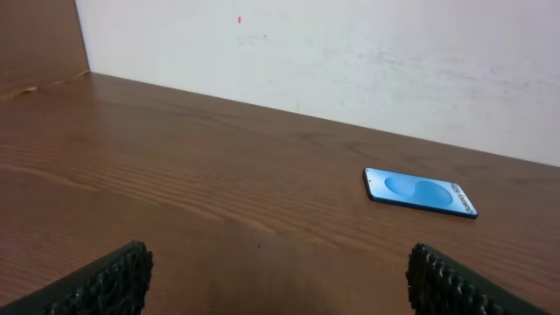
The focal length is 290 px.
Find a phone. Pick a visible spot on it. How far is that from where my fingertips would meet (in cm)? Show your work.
Where the fingertips would meet: pixel (279, 258), depth ≈ 9.5 cm
Phone: pixel (395, 188), depth ≈ 41.0 cm
Ahead = object depth - fingertip depth = 41.0 - 9.5 = 31.5 cm
Right of the fingertips ≈ 16.5 cm
Down from the fingertips ≈ 1.1 cm
Distance = √(ahead² + right² + down²) = √(31.5² + 16.5² + 1.1²) = 35.6 cm
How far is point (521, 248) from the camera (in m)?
0.355
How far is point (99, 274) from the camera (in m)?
0.070
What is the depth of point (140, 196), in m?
0.335
